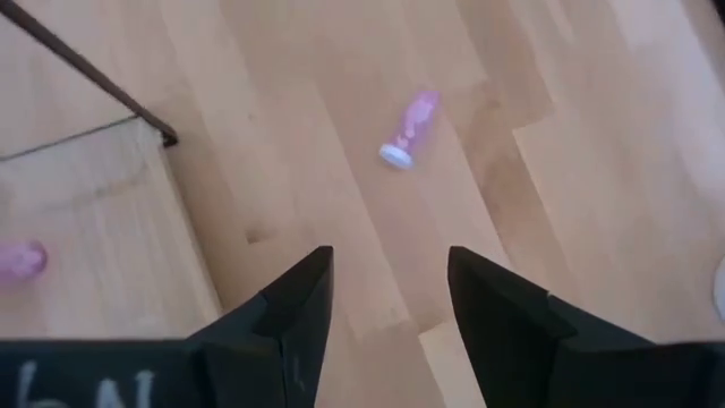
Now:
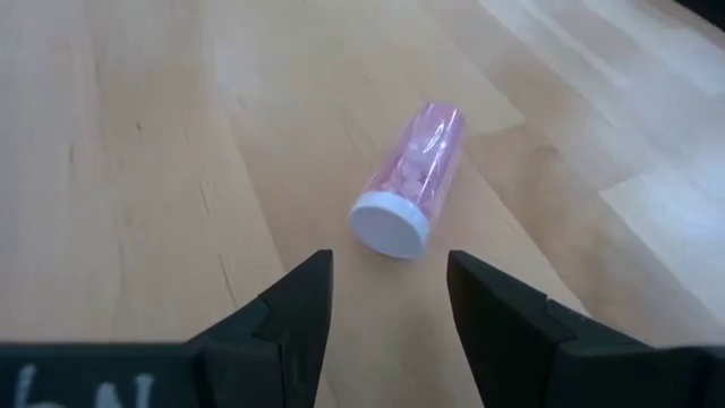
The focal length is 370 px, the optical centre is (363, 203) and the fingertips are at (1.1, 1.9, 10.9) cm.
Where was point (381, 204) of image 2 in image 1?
[392, 153]
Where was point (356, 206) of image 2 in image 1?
[382, 149]
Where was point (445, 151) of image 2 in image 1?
[428, 119]
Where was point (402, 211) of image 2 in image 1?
[401, 156]
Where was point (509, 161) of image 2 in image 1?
[468, 110]
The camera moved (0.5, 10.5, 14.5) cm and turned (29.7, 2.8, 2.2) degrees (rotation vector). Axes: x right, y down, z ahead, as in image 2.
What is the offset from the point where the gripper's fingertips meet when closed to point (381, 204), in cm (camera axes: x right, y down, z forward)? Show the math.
Match in image 1: (392, 153)
Lens distortion: small
Without the rotation = (392, 153) rotated by (-29.7, -2.8, -2.2) degrees = (377, 352)
Disparity in y = 352 - 204 = 148 px
Pixels from centre = 352 - 203 = 149 px
Depth = (focal length * move down - pixels from centre * move ahead) / disparity = (370 * 10.5 - 149 * 14.5) / 148 = (3885 - 2160.5) / 148 = 1724.5 / 148 = 11.7 cm
Right of the camera = (x - centre x) * depth / focal length = (381 - 363) * 11.7 / 370 = 0.6 cm
Down from the camera = (y - centre y) * depth / focal length = (204 - 203) * 11.7 / 370 = 0.0 cm
From the fingertips = (right, down, depth) - fingertips = (0.6, 0.0, 11.7) - (1.1, 1.9, 10.9) = (-0.5, -1.9, 0.8) cm
Between the fingers? maybe
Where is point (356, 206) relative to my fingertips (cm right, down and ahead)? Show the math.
Match in image 1: (382, 149)
Lens distortion: small
Without the rotation = (382, 149) rotated by (-29.7, -2.8, -2.2) degrees = (366, 348)
Disparity in y = 348 - 206 = 142 px
Pixels from centre = 348 - 203 = 145 px
Depth = (focal length * move down - pixels from centre * move ahead) / disparity = (370 * 10.5 - 145 * 14.5) / 142 = (3885 - 2102.5) / 142 = 1782.5 / 142 = 12.6 cm
Right of the camera = (x - centre x) * depth / focal length = (356 - 363) * 12.6 / 370 = -0.2 cm
Down from the camera = (y - centre y) * depth / focal length = (206 - 203) * 12.6 / 370 = 0.1 cm
From the fingertips = (right, down, depth) - fingertips = (-0.2, 0.1, 12.6) - (1.1, 1.9, 10.9) = (-1.3, -1.8, 1.7) cm
Between the fingers? no
